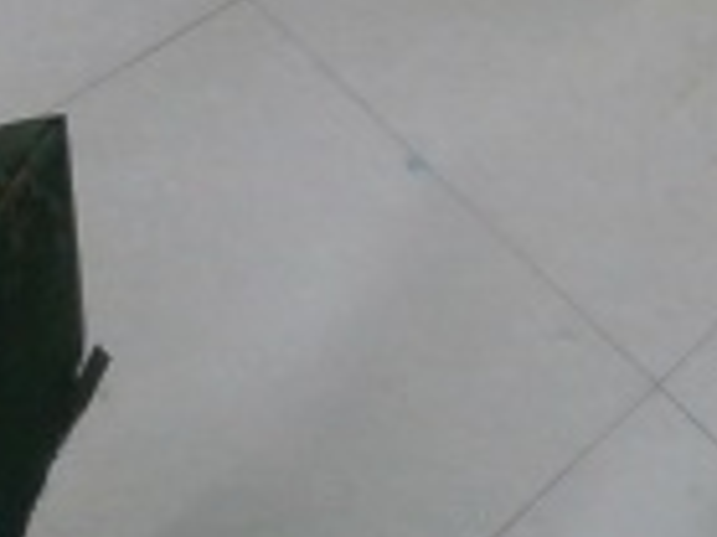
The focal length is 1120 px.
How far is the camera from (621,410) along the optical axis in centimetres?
16.1

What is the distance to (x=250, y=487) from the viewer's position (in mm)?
149

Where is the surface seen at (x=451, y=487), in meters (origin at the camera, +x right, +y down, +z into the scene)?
(0.013, 0.030, 0.152)

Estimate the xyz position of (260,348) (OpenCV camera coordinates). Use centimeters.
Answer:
(-1.4, 1.1, 15.9)

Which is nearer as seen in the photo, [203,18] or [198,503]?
[198,503]

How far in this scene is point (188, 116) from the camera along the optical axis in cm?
17.7

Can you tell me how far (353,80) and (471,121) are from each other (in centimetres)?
2.1

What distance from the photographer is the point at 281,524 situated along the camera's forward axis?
0.481ft

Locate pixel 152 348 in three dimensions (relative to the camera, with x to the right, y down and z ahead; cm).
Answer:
(-2.9, 1.1, 15.7)

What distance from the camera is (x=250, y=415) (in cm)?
15.4

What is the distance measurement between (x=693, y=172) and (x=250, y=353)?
0.079 m

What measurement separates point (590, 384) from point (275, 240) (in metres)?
0.051

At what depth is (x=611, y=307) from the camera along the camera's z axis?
0.555 feet

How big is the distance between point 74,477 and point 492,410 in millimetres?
58

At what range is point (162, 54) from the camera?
0.183 metres

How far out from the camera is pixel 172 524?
0.475 ft

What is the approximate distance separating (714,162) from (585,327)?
0.040 meters

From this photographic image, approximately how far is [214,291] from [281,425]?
0.075 ft

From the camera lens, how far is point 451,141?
0.593 feet
